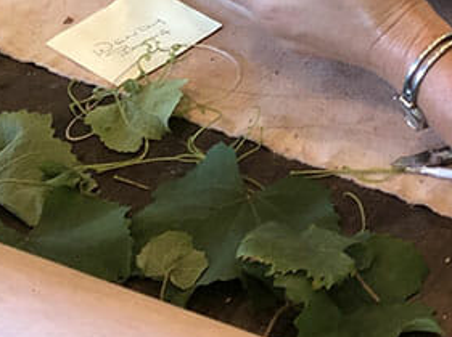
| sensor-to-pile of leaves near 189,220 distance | 99.1 centimeters |
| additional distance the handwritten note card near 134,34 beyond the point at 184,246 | 15.1 centimeters |
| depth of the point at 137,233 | 99.0 centimeters |
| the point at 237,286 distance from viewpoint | 96.9 centimeters |
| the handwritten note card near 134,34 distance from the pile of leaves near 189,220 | 17.4 centimeters |
